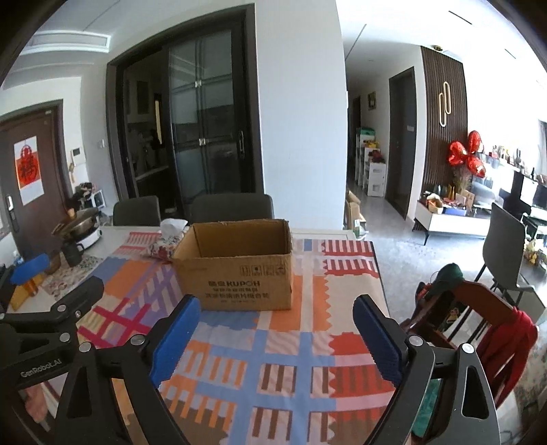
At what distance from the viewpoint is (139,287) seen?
506mm

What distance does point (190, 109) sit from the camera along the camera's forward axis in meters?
1.381

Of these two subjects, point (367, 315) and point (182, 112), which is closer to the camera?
point (367, 315)

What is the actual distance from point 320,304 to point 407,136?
304.5 centimetres

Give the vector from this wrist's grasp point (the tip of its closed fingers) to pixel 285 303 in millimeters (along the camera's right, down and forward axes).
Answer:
(18, 104, 296)

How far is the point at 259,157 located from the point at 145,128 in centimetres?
238.7

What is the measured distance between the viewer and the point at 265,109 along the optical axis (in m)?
1.241

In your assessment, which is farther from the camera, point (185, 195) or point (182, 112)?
point (185, 195)

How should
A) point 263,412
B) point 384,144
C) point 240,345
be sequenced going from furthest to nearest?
point 384,144 → point 240,345 → point 263,412

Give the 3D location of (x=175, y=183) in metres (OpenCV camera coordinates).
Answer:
(-0.900, -0.470, 1.694)

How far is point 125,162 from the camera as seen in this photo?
1680mm

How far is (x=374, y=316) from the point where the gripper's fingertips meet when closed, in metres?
0.061

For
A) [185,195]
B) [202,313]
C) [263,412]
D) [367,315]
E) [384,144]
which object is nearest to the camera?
[367,315]

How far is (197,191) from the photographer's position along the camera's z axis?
1737mm

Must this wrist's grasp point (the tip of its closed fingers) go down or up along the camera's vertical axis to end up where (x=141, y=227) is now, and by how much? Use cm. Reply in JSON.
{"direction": "up", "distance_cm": 8.0}

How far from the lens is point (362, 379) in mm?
274

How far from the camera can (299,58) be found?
40.84 inches

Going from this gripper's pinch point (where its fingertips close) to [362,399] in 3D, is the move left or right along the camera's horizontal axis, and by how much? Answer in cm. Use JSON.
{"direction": "right", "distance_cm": 13.6}

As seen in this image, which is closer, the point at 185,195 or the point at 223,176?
the point at 223,176

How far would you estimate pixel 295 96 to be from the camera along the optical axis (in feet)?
3.872

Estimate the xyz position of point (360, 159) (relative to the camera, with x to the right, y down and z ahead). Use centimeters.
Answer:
(162.5, -148.2, 365.6)

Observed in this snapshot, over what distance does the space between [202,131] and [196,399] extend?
170.7cm

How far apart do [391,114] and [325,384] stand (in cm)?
357.3

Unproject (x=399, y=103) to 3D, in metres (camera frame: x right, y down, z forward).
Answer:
(1.846, -1.993, 2.306)

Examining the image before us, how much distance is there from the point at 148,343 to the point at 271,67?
5.111ft

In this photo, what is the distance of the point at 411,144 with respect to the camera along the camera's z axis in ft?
7.379

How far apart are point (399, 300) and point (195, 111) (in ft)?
7.060
